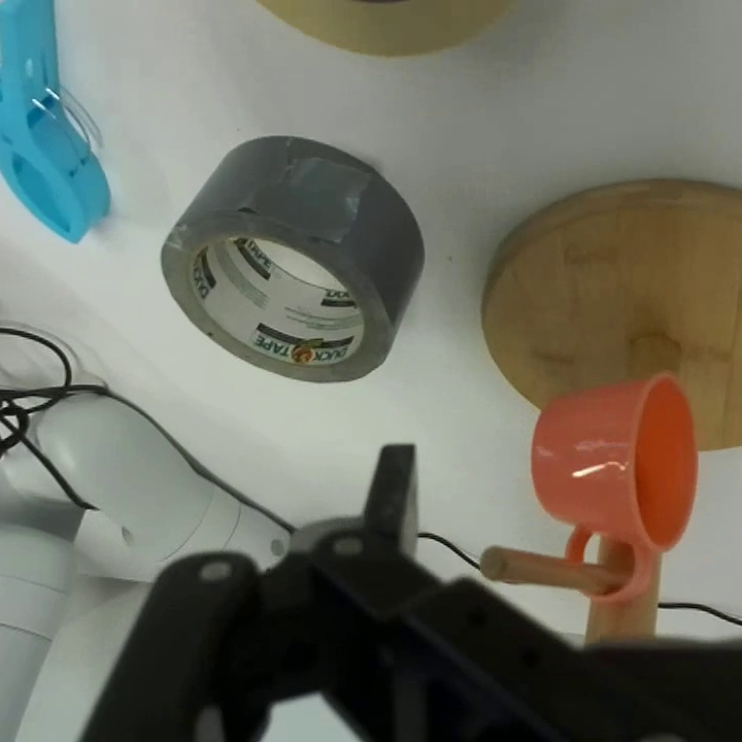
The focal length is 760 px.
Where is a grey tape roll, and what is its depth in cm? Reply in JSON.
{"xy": [334, 207], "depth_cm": 28.0}
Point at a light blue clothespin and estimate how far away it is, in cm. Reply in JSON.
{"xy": [15, 119], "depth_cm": 30.5}
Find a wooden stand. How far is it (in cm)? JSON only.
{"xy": [736, 310], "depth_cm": 29.4}
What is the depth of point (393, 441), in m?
0.470
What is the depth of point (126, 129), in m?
0.326
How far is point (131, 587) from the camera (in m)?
0.843
